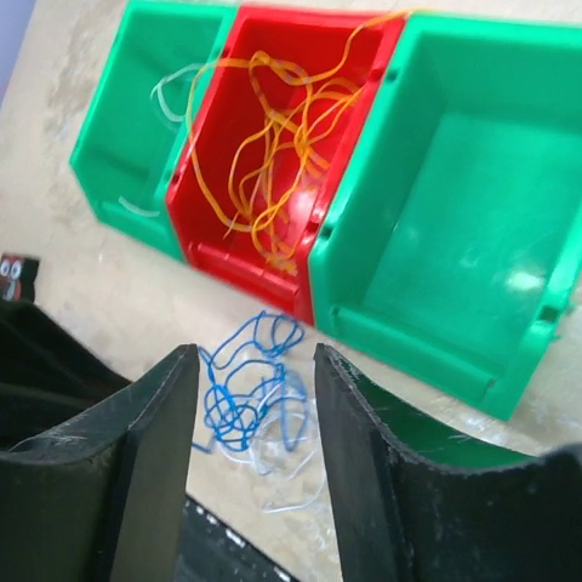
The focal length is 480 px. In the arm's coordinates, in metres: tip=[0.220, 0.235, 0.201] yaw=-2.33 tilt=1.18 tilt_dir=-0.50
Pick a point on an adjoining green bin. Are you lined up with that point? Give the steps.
Adjoining green bin: pixel (496, 148)
Where the gripper would land if it went straight down: (413, 382)
Gap right in the picture ≈ 0.064 m
Gap up in the picture ≈ 0.139 m
Picture right, in the arm's axes = (cos(yaw), sin(yaw)) = (cos(-2.33), sin(-2.33)) = (-0.688, -0.725)
Picture up, in the arm's axes = (-sin(yaw), cos(yaw)) = (0.725, -0.688)
Move = gap right × picture right + gap up × picture up = 0.064 × (-0.688, -0.725) + 0.139 × (0.725, -0.688) = (0.057, -0.142) m
Target = tip + move = (0.220, 0.235) + (0.057, -0.142) = (0.277, 0.093) m
Length of the move = √(0.057² + (-0.142)²) = 0.153 m
Lined up (within 0.02 m)? 0.153 ≥ 0.02, so no
